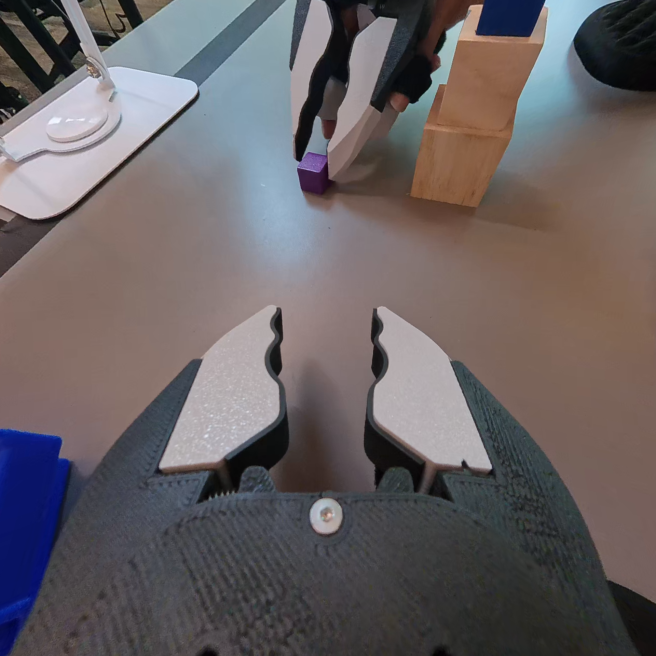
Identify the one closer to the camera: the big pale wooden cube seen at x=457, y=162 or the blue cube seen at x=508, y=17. the blue cube
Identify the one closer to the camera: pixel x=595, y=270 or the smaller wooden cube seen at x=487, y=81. the smaller wooden cube seen at x=487, y=81
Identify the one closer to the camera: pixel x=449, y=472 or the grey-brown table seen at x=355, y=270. pixel x=449, y=472
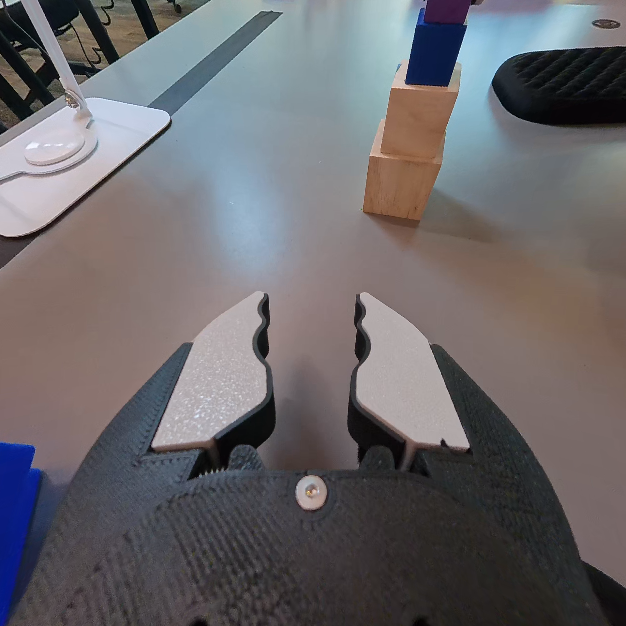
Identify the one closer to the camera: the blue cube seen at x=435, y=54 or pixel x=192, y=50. the blue cube seen at x=435, y=54
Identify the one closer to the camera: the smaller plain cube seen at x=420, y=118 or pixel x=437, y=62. pixel x=437, y=62
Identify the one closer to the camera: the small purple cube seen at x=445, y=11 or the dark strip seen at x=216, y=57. the small purple cube
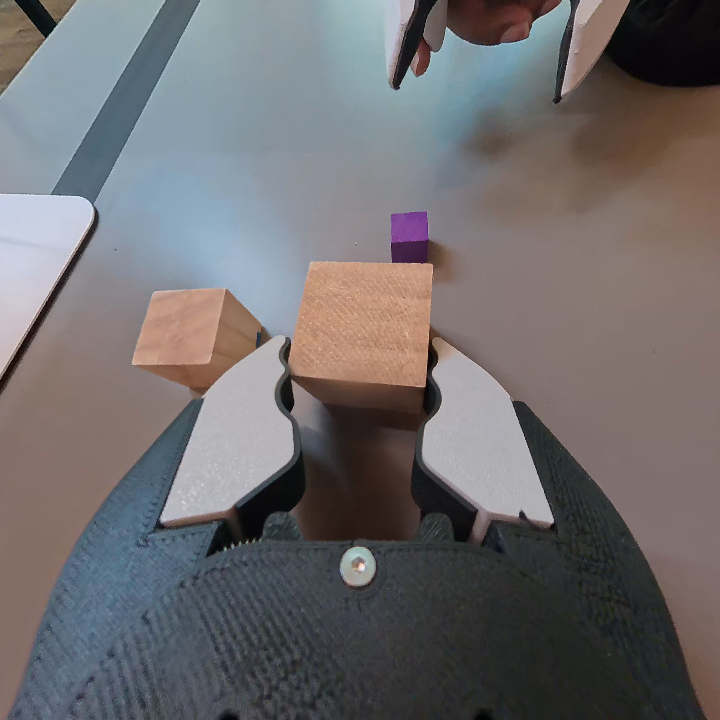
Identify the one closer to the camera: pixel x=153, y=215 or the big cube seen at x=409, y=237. the big cube seen at x=409, y=237
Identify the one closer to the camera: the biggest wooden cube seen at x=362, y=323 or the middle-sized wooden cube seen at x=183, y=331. the biggest wooden cube
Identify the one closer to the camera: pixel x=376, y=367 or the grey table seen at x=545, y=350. pixel x=376, y=367
